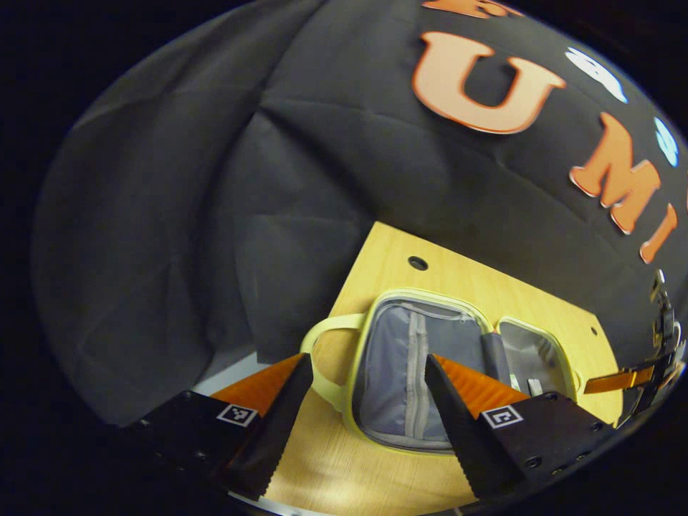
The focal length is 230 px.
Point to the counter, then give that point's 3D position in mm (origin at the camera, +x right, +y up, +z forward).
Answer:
(457, 272), at (307, -45, 566)

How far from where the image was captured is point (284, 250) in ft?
2.408

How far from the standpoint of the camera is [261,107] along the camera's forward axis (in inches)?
18.59

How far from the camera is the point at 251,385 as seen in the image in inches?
3.84

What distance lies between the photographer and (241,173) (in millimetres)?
577

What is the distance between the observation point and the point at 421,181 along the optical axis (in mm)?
558

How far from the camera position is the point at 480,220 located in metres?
0.560

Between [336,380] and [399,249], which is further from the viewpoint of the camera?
[399,249]

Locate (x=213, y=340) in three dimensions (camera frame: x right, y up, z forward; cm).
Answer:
(-59.7, -40.9, 84.5)

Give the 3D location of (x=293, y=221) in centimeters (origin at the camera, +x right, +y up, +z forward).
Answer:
(-16.0, 12.8, 70.0)

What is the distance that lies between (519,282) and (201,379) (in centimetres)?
152.1

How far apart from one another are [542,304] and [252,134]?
105.3cm

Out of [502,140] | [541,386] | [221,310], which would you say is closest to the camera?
[541,386]

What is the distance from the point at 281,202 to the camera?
26.01 inches

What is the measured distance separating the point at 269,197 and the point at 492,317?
2.319ft

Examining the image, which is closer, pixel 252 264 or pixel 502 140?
pixel 502 140

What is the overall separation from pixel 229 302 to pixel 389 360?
73.5 cm

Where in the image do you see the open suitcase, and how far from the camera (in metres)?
(414,365), 0.274 metres

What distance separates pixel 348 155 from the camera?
562 mm
